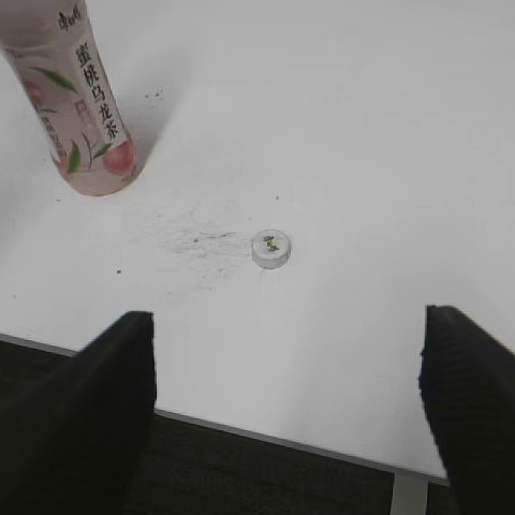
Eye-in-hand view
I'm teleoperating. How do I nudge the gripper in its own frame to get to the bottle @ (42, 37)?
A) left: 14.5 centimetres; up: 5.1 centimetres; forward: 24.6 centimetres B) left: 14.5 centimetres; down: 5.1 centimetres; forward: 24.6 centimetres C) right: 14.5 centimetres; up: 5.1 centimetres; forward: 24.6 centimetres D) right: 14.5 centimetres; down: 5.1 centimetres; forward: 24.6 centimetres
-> A)
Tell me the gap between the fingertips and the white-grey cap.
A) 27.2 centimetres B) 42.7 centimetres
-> A)
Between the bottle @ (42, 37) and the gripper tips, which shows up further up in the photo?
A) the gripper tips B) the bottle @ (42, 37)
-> B)
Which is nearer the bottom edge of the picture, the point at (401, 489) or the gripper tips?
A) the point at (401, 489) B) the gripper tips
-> A)
